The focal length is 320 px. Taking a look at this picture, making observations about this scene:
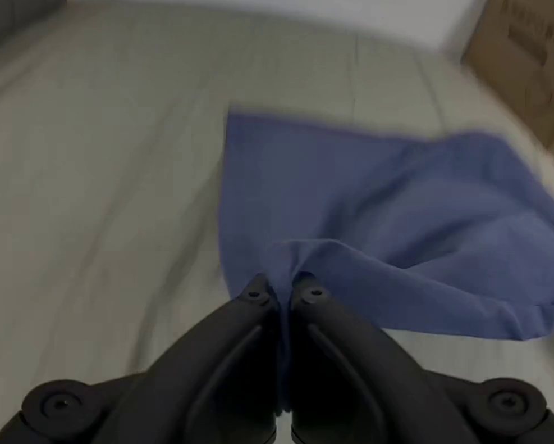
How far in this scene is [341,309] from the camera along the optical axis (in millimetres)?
87

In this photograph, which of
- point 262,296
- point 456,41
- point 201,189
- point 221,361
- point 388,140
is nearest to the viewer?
point 221,361

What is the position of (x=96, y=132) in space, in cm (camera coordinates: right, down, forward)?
(-23.6, -10.4, 36.1)

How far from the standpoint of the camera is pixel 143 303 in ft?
0.866

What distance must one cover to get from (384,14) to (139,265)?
3.578 feet

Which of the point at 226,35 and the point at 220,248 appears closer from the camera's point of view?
the point at 220,248

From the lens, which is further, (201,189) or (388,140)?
(388,140)

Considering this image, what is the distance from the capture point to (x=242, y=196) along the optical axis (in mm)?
346

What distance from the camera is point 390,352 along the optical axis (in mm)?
69

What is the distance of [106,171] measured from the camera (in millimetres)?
333

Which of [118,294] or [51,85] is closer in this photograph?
[118,294]

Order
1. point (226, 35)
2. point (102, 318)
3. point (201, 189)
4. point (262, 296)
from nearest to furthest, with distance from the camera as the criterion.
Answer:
point (262, 296) < point (102, 318) < point (201, 189) < point (226, 35)

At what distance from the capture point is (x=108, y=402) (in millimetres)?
59

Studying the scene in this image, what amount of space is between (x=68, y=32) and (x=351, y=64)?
2.070 ft

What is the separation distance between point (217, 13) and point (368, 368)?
0.843 m

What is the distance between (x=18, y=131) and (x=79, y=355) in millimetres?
311

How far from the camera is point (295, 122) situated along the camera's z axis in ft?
1.433

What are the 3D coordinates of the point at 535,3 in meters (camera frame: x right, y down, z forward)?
(0.812, -0.608, 0.598)

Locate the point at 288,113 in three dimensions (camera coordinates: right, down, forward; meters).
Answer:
(0.018, -0.160, 0.457)

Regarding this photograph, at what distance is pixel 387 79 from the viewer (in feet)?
2.048

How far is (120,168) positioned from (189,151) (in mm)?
87

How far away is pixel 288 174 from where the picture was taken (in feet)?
1.231

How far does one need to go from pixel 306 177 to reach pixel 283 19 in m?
0.595
